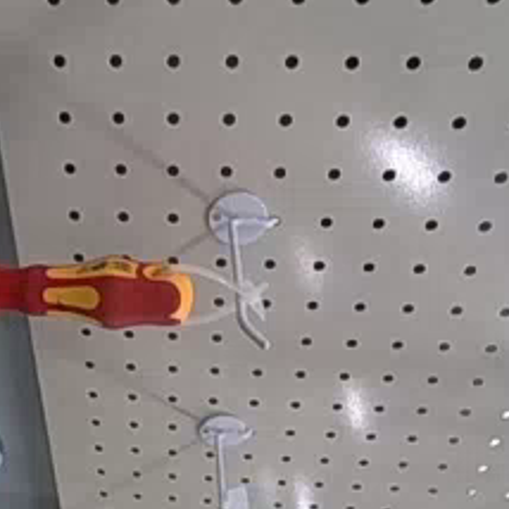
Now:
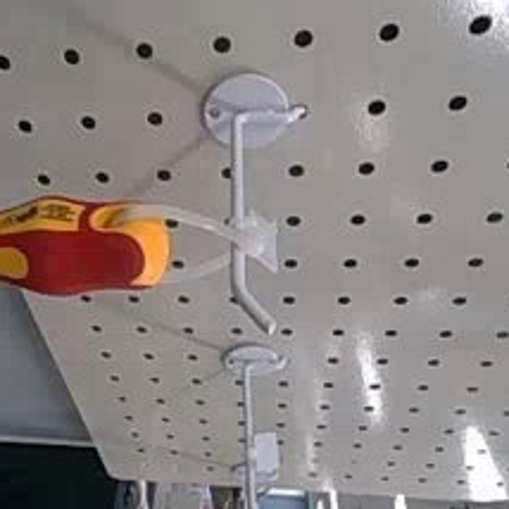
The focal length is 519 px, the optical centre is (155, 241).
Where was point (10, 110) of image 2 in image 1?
[66, 202]
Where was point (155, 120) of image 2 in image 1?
[173, 218]
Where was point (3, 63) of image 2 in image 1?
[70, 168]
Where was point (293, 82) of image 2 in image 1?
[272, 200]
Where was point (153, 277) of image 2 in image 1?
[183, 314]
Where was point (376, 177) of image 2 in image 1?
[326, 272]
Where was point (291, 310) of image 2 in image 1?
[258, 381]
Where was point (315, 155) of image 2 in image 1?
[283, 253]
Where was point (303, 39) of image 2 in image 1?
[279, 172]
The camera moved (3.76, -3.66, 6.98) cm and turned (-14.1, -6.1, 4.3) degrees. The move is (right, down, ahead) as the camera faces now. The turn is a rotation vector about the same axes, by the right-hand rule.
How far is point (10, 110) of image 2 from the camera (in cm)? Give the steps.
In image 1: (66, 202)
Lens distortion: small
Without the rotation = (66, 202) rotated by (14.1, 6.1, -4.3) degrees = (112, 75)
Parallax in x = 112 - 10 = 102 px
Pixels from centre = 112 - 155 = -43 px
Depth = (focal length · move right - pixels from centre · move ahead) / parallax = (519 · 3.76 - (-43) · 6.98) / 102 = (1951.44 - (-300.14)) / 102 = 2251.58 / 102 = 22.1 cm
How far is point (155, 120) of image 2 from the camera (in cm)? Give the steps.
In image 1: (173, 218)
Lens distortion: small
Without the rotation = (173, 218) rotated by (14.1, 6.1, -4.3) degrees = (224, 82)
Parallax in x = 224 - 155 = 69 px
Pixels from centre = 224 - 155 = 69 px
Depth = (focal length · move right - pixels from centre · move ahead) / parallax = (519 · 3.76 - 69 · 6.98) / 69 = (1951.44 - 481.62) / 69 = 1469.82 / 69 = 21.3 cm
